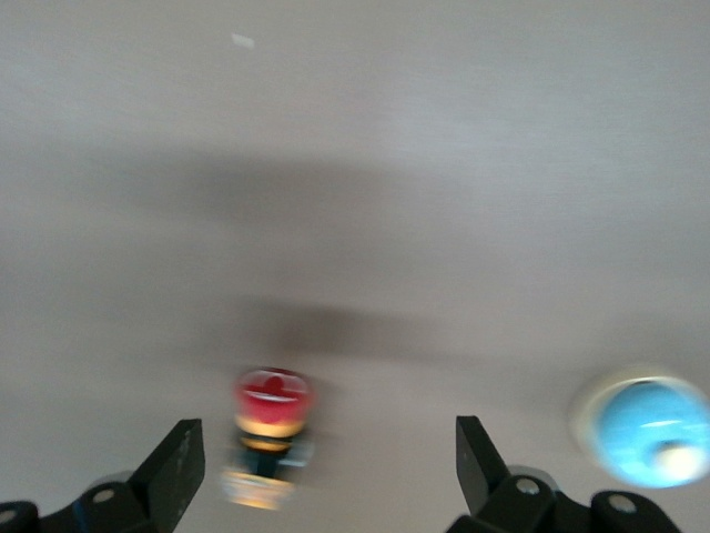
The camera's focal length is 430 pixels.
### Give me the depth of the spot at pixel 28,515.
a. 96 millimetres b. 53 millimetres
a

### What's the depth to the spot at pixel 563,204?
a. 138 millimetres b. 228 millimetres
b

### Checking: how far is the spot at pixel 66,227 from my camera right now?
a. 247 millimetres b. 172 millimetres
a

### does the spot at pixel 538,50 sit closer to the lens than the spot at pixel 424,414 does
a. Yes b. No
a

